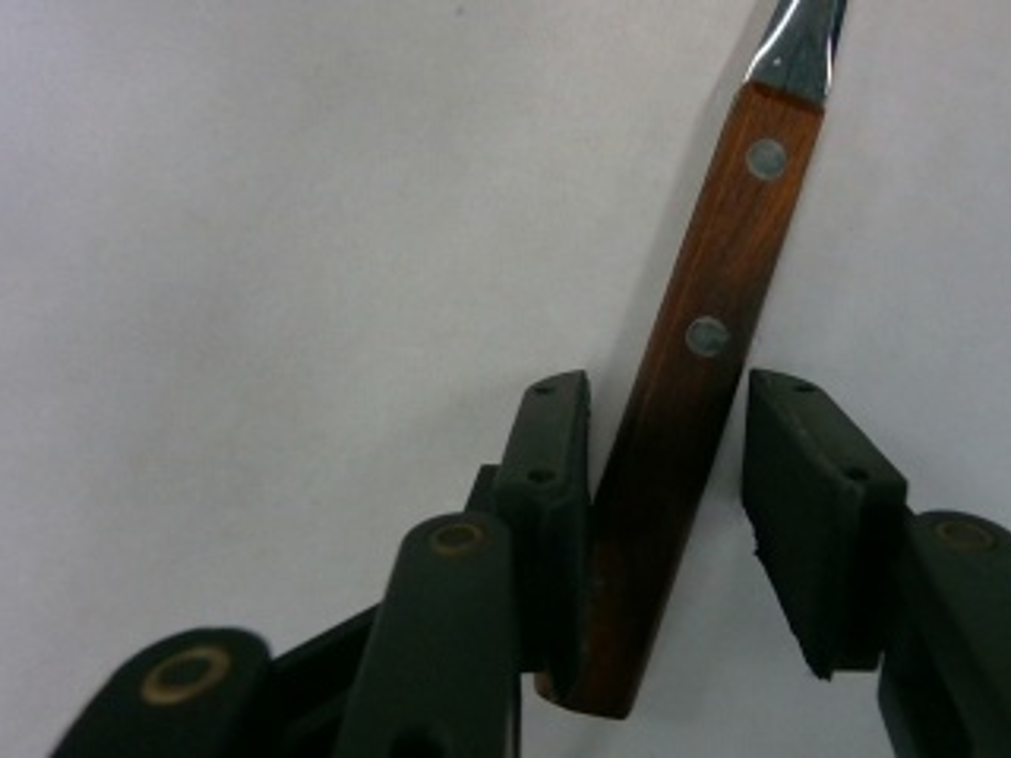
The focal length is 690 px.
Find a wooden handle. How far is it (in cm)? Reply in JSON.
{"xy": [655, 472], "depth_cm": 9.5}
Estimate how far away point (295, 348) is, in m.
0.111
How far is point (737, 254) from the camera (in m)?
0.102
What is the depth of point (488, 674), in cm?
5.1
